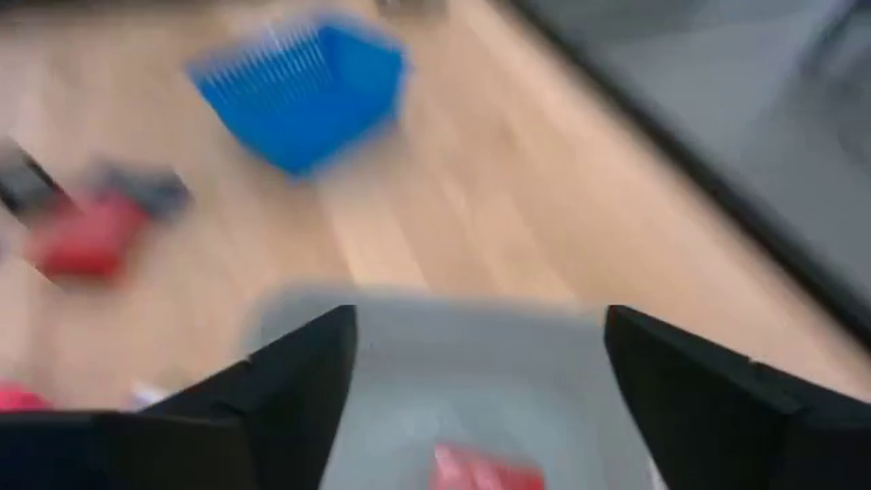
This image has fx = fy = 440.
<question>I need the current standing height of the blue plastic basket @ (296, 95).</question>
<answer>roughly 5.9 cm</answer>
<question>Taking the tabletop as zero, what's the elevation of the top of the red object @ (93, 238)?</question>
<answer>roughly 2.9 cm</answer>
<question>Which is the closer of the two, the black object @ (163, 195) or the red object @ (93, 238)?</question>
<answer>the red object</answer>
